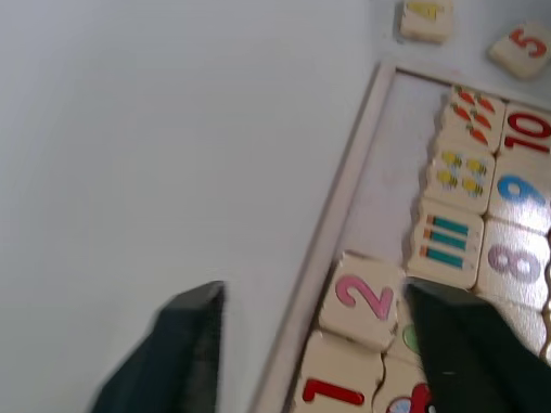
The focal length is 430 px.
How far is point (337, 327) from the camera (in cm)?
15.5
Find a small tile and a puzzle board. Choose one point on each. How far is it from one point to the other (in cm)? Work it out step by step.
Small tile: at (342, 374), depth ≈ 14.8 cm
Puzzle board: at (503, 222), depth ≈ 17.9 cm
Offset across the image ≈ 9.1 cm
Depth offset = 17.9 - 14.8 = 3.1 cm
Straight-line distance = √(offset across the image² + depth offset²) = √(9.1² + 3.1²) = 9.6 cm
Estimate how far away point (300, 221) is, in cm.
17.9
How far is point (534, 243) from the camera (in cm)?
17.5
